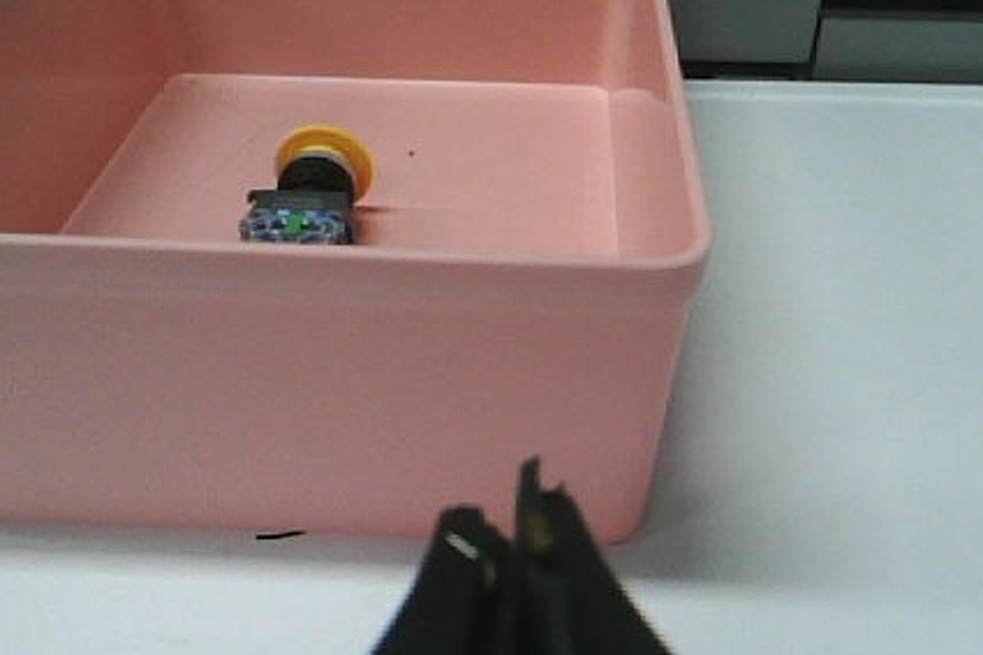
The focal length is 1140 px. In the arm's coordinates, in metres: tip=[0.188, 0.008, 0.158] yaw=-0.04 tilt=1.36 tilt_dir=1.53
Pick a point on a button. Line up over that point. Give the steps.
Button: at (308, 193)
Where the gripper would land: below the picture
Gap right in the picture ≈ -0.070 m
Gap up in the picture ≈ 0.285 m
Picture right, in the arm's axes = (cos(yaw), sin(yaw)) = (cos(-0.04), sin(-0.04)) = (0.999, -0.040)
Picture up, in the arm's axes = (-sin(yaw), cos(yaw)) = (0.040, 0.999)
Move = gap right × picture right + gap up × picture up = -0.070 × (0.999, -0.040) + 0.285 × (0.040, 0.999) = (-0.059, 0.288) m
Target = tip + move = (0.188, 0.008) + (-0.059, 0.288) = (0.129, 0.296) m
Distance to move = √((-0.059)² + 0.288²) = 0.294 m
Already lined up (within 0.02 m)? 0.294 ≥ 0.02, so no
